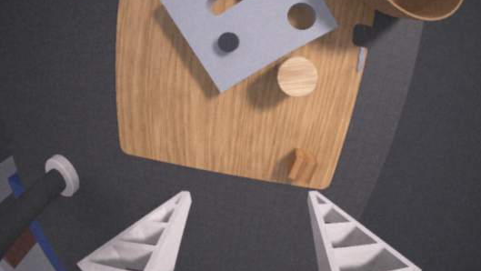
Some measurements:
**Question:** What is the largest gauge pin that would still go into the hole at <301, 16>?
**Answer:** 0.031 m

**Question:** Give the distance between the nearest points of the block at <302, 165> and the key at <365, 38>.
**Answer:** 0.123 m

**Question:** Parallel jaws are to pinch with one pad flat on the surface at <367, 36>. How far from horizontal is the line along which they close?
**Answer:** 90 deg

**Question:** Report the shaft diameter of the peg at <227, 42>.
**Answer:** 0.022 m

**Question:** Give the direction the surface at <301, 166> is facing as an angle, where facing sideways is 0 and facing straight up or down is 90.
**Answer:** 90 deg

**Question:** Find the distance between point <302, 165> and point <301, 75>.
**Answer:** 0.113 m

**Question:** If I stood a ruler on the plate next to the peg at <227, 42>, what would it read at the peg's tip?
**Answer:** 0.009 m

